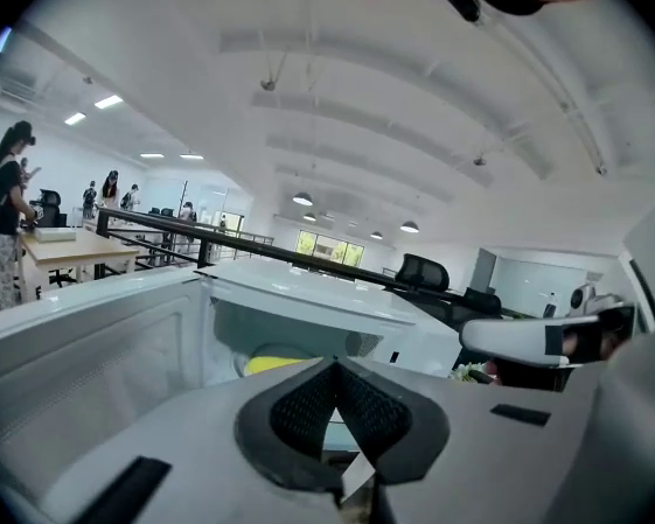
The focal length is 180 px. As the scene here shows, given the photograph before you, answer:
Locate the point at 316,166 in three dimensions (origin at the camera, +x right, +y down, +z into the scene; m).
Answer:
(-0.302, -2.616, 4.526)

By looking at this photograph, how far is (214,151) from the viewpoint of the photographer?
2569mm

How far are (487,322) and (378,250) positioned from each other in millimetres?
5981

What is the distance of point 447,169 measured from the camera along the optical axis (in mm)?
3173

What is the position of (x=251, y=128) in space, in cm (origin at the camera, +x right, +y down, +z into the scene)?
(-166.7, -291.4, 322.8)

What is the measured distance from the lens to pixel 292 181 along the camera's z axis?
16.180 ft

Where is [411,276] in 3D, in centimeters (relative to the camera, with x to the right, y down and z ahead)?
(44.6, 7.1, 87.4)

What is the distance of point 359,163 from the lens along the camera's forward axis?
13.447 ft

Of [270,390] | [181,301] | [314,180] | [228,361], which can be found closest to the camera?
[270,390]

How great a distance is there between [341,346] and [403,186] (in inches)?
192.53

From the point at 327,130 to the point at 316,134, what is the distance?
0.302 meters

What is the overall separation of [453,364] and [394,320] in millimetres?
143

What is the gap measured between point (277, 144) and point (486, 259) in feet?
21.819

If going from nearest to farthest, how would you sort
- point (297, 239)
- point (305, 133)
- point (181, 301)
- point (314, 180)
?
point (181, 301), point (305, 133), point (314, 180), point (297, 239)

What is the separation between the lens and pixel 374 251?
5.840 meters

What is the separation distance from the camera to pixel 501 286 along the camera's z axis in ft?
12.621

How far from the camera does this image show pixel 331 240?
586.2 cm

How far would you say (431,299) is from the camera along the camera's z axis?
35.82 inches

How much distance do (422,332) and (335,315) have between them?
140 mm

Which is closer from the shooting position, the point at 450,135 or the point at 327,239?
the point at 450,135

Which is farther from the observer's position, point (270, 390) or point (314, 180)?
point (314, 180)

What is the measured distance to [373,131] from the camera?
298.7cm
